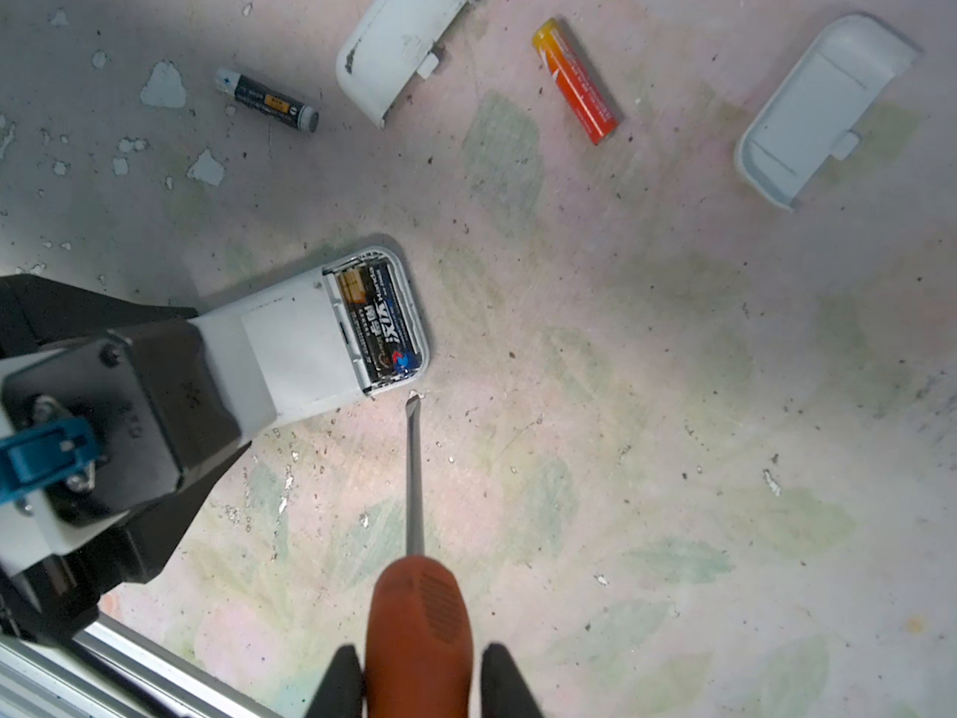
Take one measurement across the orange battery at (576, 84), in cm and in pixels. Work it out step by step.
True size ≈ 4.3 cm
Edges: (541, 27), (608, 134)
Apparent size = √((608 − 541)² + (134 − 27)²) = 126 px
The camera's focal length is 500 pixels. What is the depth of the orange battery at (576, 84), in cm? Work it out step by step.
Distance = focal length × true size ÷ apparent size = 500 × 4.3 ÷ 126 = 17.1 cm
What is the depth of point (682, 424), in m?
0.207
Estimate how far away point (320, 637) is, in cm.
25.6
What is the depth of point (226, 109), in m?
0.212
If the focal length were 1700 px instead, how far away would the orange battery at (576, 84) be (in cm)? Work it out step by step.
Distance = focal length × true size ÷ apparent size = 1700 × 4.3 ÷ 126 = 58.0 cm
